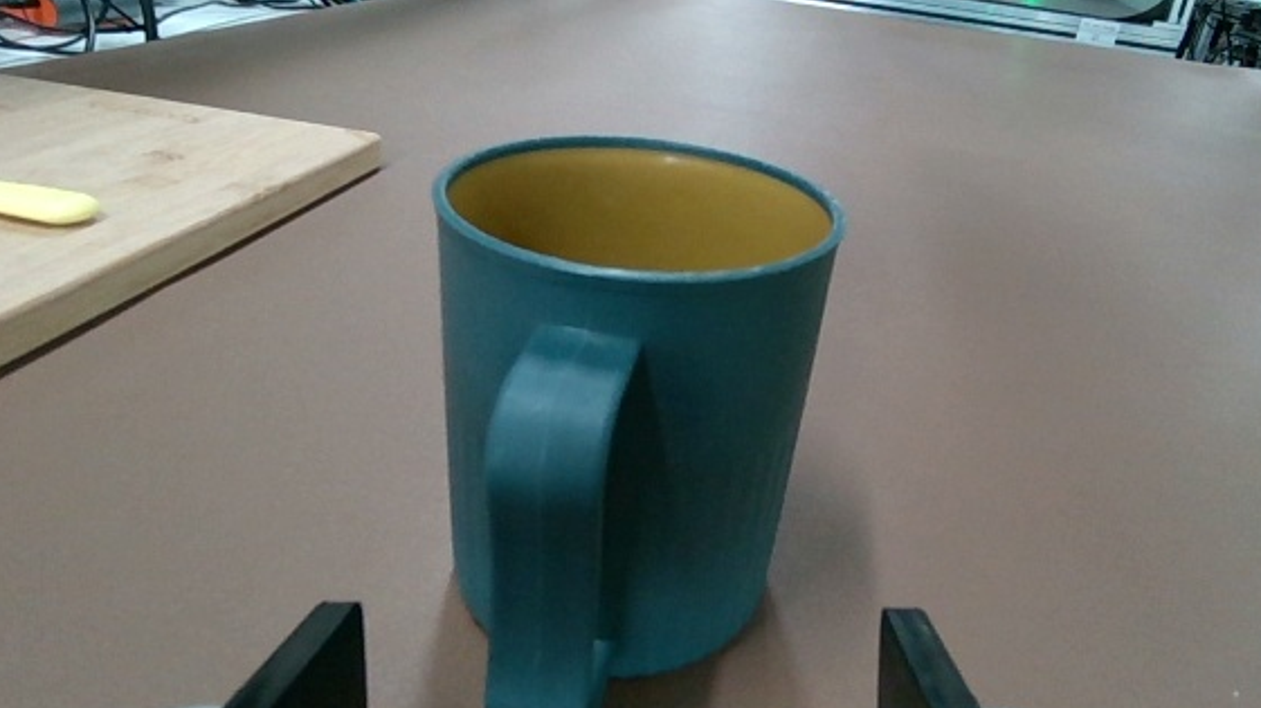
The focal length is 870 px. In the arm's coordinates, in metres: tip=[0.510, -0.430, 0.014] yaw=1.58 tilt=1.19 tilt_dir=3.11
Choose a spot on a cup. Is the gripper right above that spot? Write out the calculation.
Cup: at (632, 284)
Where the gripper would land: (623, 658)
Gap right in the image: about -0.004 m
Gap up in the image: about 0.008 m
Image right, in the arm's axes = (cos(yaw), sin(yaw)) = (cos(1.58), sin(1.58)) = (-0.009, 1.000)
Image up, in the arm's axes = (-sin(yaw), cos(yaw)) = (-1.000, -0.009)
Move = gap right * image right + gap up * image up = -0.004 * (-0.009, 1.000) + 0.008 * (-1.000, -0.009) = (-0.008, -0.004) m
Target = tip + move = (0.510, -0.430) + (-0.008, -0.004) = (0.502, -0.434) m
Distance to move = sqrt((-0.008)^2 + (-0.004)^2) = 0.009 m
Lined up (within 0.02 m)? 0.009 < 0.02, so yes
